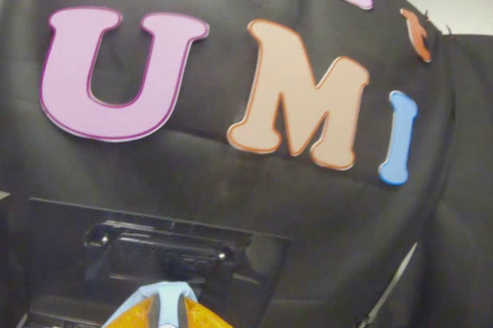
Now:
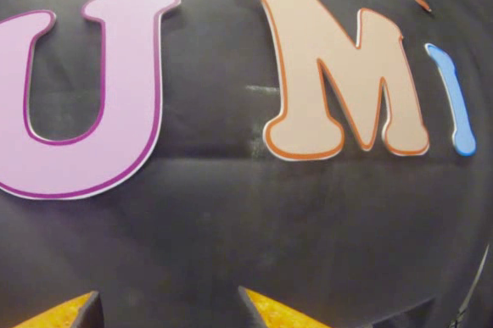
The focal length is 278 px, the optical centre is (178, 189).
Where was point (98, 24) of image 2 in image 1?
[150, 35]
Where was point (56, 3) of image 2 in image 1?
[122, 5]
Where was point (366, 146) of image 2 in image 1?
[295, 152]
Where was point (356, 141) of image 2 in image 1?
[288, 148]
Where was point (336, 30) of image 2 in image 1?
[305, 73]
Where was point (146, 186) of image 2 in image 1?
[152, 143]
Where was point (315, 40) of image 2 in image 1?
[285, 78]
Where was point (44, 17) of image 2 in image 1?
[113, 16]
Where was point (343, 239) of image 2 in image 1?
[262, 204]
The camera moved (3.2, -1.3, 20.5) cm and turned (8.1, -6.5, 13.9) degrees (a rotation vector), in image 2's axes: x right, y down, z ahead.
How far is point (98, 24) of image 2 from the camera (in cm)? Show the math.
Match in image 1: (150, 35)
Lens distortion: too large to triangulate
Depth ≈ 27.6 cm
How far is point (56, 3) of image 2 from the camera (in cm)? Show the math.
Match in image 1: (122, 5)
Lens distortion: too large to triangulate
Depth ≈ 27.3 cm
